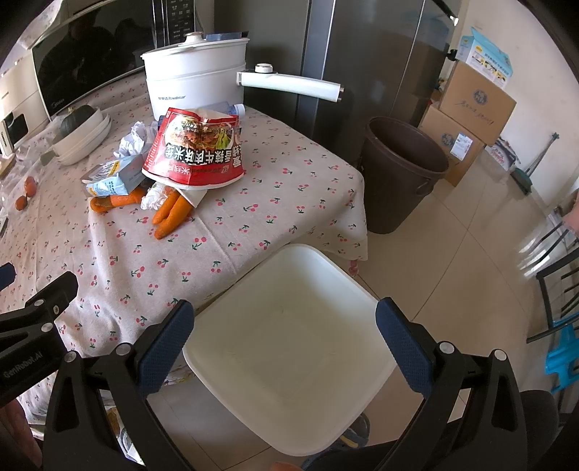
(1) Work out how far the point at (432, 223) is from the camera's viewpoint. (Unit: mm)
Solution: 726 mm
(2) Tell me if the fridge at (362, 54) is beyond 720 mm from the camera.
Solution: no
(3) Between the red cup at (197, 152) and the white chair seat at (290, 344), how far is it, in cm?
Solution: 36.2 cm
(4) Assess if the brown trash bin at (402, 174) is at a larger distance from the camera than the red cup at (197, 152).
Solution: yes
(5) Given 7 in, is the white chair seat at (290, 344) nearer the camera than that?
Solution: no
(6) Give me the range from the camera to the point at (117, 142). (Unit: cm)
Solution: 35.4 cm
